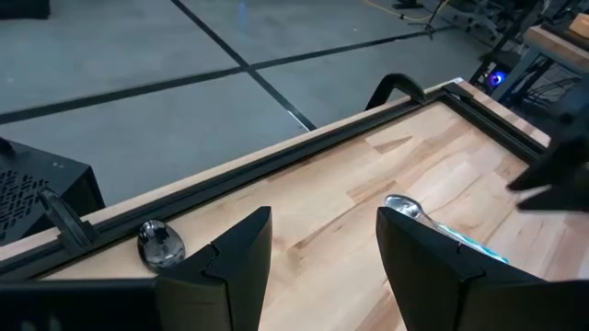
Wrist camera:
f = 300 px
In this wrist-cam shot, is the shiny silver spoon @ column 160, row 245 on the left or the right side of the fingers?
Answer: Left for the shiny silver spoon @ column 160, row 245.
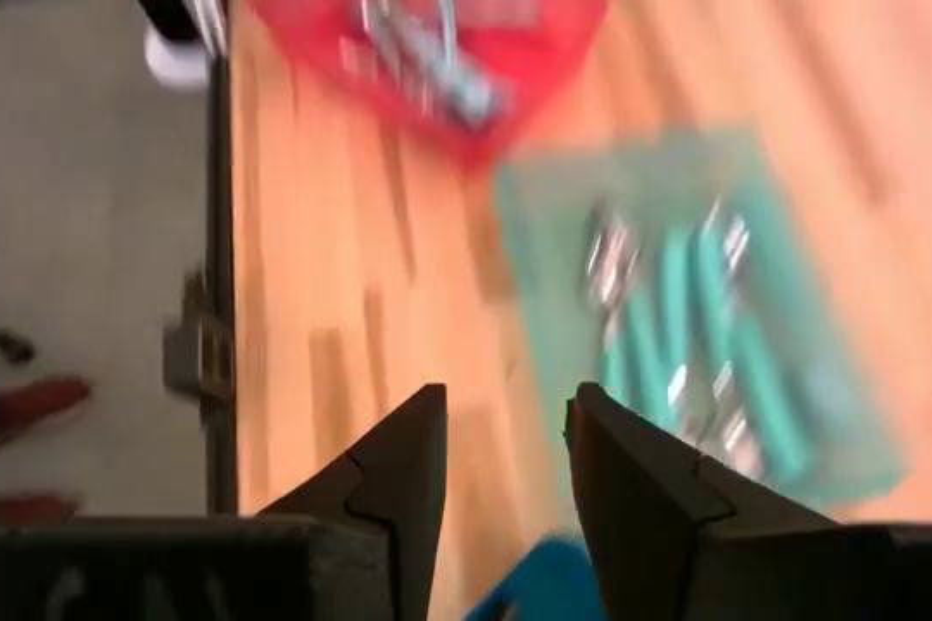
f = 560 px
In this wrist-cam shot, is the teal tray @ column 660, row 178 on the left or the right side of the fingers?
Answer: Right for the teal tray @ column 660, row 178.
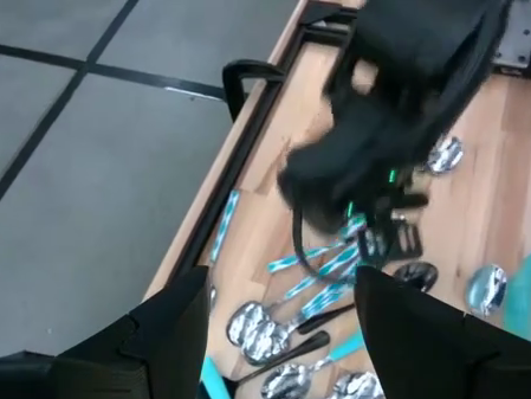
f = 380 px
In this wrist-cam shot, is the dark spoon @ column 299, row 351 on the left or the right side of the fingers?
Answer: Right for the dark spoon @ column 299, row 351.
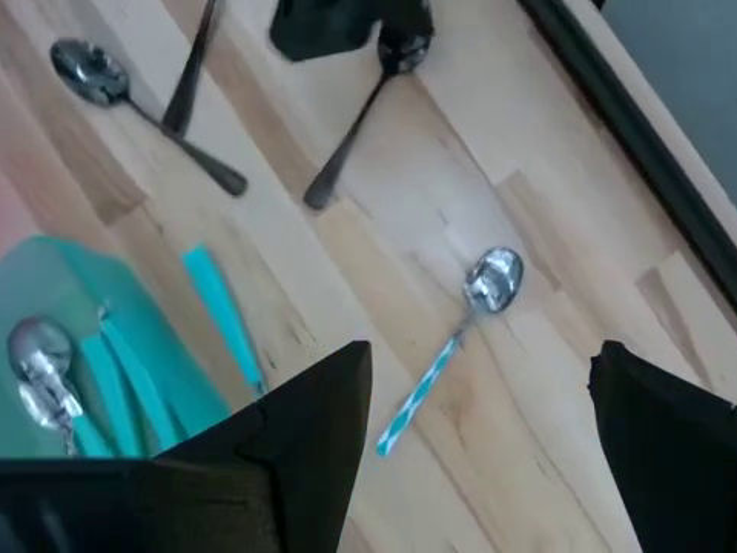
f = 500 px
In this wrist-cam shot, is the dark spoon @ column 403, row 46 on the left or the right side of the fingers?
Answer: Left for the dark spoon @ column 403, row 46.
